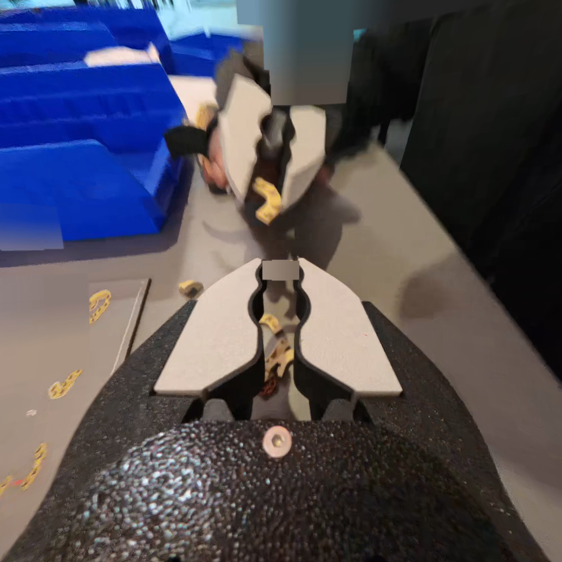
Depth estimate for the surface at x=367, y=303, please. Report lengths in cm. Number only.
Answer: 9.4
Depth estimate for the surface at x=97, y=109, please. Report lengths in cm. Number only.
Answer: 31.8
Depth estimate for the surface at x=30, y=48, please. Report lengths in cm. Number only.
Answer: 40.2
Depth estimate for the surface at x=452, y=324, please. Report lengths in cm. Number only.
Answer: 18.7
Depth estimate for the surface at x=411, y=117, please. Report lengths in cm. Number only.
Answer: 35.3
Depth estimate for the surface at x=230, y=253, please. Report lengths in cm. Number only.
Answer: 23.9
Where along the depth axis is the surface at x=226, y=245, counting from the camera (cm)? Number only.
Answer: 24.7
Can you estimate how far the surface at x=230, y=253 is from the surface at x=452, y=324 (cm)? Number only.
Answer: 20.4
